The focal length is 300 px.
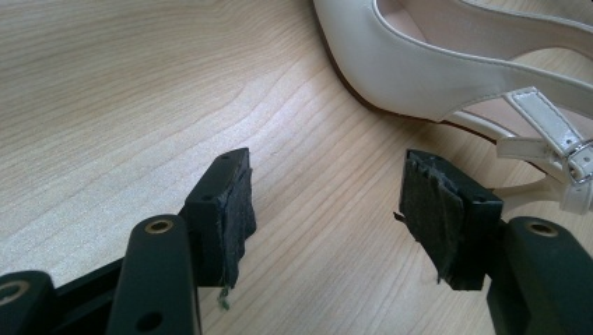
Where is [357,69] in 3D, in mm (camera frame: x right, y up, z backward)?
(32, 52, -159)

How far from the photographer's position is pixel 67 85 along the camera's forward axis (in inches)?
4.67

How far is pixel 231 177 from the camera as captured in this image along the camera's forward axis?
8.1 cm

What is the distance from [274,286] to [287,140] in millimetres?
67

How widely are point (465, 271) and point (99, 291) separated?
0.276 ft

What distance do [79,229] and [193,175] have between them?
0.043 m

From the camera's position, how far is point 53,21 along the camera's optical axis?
12.5cm

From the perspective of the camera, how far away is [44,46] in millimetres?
120

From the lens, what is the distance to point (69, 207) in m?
0.106

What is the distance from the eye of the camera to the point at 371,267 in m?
0.142

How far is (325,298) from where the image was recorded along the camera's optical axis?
5.06 inches

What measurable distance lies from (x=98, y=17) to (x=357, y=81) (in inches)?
4.95

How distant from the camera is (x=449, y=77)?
13.2 cm

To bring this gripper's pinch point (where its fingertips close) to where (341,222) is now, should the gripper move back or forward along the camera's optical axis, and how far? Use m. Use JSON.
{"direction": "forward", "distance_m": 0.032}

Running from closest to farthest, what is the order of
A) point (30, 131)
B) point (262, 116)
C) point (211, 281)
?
point (211, 281), point (30, 131), point (262, 116)

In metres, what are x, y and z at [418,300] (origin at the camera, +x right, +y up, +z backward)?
(0.059, -0.064, -0.145)

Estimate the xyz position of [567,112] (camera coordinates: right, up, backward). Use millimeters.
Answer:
(99, 20, -111)

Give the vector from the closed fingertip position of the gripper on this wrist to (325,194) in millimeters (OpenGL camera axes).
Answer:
(4, -11, -34)

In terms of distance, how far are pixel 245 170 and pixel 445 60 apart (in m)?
0.100

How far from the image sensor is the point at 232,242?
0.261 ft

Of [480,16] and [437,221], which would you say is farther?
[480,16]

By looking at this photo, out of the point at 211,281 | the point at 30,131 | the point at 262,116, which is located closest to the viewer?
the point at 211,281

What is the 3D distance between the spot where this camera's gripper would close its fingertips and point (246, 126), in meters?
0.050

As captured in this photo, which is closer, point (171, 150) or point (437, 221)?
point (437, 221)

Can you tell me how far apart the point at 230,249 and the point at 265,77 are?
0.103 m

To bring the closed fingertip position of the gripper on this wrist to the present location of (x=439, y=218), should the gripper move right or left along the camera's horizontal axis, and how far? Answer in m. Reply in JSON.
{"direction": "right", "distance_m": 0.028}
